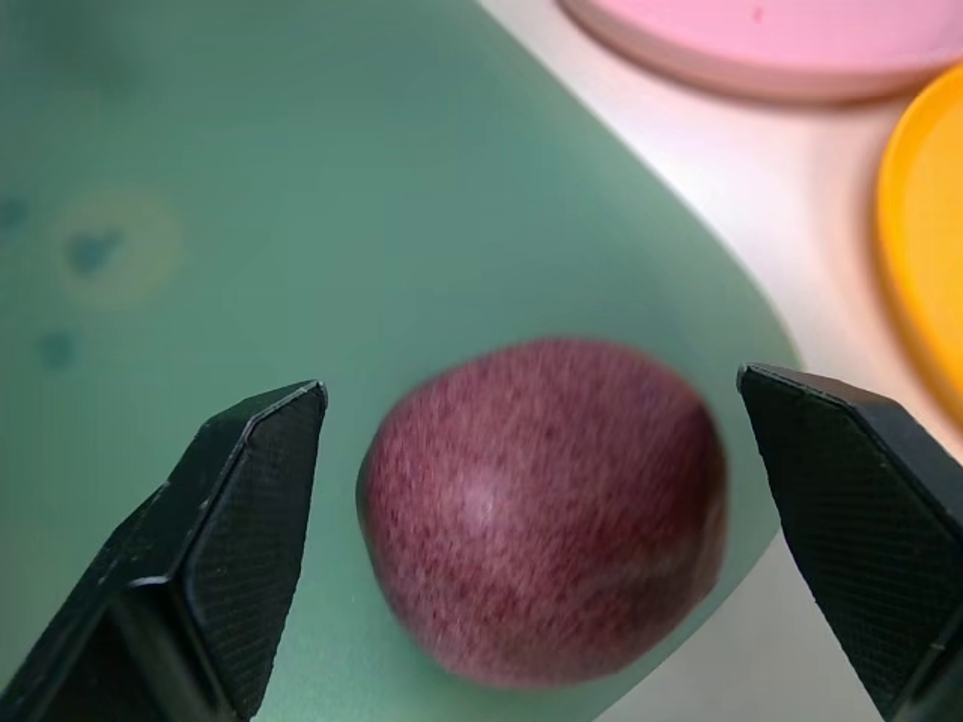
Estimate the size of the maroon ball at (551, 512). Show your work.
Actual size ≈ 6.0 cm
Edges: (371, 562), (724, 465)
Apparent size = √((724 − 371)² + (562 − 465)²) = 366 px
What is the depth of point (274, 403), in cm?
8.2
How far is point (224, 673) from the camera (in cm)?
6.2
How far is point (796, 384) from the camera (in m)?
0.084
